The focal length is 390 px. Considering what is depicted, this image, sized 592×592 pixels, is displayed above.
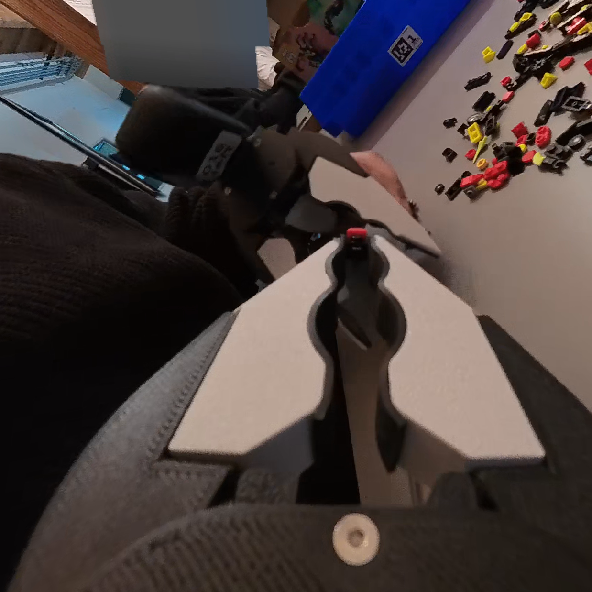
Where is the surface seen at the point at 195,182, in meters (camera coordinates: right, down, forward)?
(-0.062, -0.075, 0.261)

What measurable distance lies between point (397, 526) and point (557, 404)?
1.55 inches

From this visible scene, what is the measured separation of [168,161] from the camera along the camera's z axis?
0.225 m

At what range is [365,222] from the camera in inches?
8.88

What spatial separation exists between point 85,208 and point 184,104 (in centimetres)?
18.9

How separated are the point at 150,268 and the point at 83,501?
26.6 cm

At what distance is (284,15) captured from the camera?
22.38 inches

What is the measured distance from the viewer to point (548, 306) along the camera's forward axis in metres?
0.163

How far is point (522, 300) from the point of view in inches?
6.99

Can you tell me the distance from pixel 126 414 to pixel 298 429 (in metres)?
0.032

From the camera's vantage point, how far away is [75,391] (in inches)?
9.44

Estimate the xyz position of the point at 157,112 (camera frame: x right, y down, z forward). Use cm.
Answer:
(-6.7, -9.4, 20.4)

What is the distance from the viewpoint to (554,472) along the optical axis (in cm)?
5.7

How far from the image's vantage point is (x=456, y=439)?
0.210ft

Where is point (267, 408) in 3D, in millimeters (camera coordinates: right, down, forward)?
(-4, 20, 75)

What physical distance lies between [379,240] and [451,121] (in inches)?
10.55

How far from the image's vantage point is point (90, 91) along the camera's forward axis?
5201 mm
